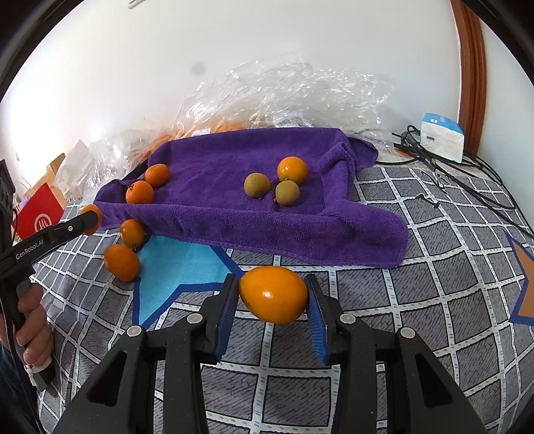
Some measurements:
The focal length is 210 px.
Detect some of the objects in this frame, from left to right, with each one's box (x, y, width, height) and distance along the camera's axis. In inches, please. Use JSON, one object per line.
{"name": "purple towel", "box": [95, 128, 313, 139], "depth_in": 9.1}
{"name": "clear plastic bag", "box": [174, 56, 218, 85], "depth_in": 13.3}
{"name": "brown round fruit", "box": [244, 173, 26, 25], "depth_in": 8.1}
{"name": "brown round fruit", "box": [275, 180, 25, 26], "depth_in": 7.6}
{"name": "black cable", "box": [376, 125, 158, 115], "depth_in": 10.9}

